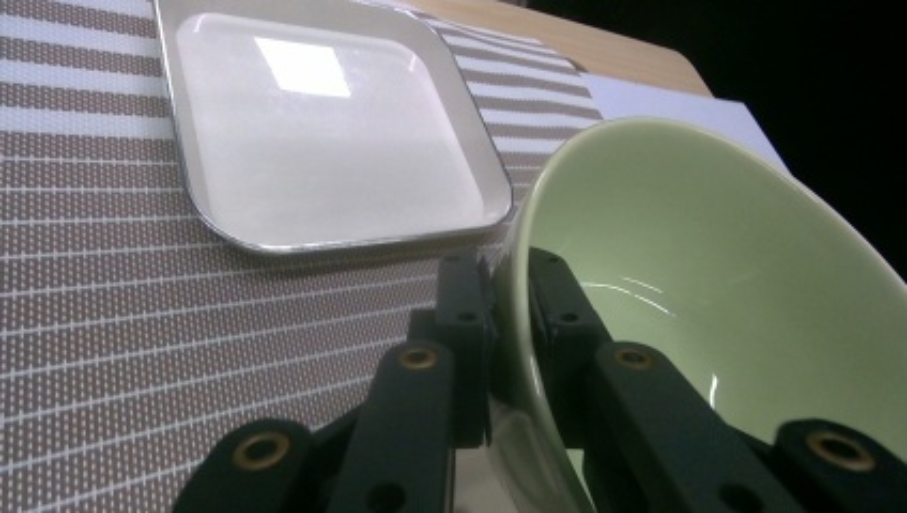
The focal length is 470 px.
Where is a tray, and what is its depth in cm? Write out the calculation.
Position in the image: (339, 154)
Opposite edges: (176, 132), (471, 100)
Apparent size = √((471 − 176)² + (132 − 100)²) = 297 px
True size ≈ 15.1 cm
Distance = focal length × true size / apparent size = 470 × 15.1 / 297 = 23.9 cm
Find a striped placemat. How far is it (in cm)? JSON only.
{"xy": [178, 336], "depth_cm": 15.8}
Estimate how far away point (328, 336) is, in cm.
18.2
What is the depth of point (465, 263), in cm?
9.8
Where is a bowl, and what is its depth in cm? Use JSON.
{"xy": [732, 276], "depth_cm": 16.5}
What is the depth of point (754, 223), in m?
0.156
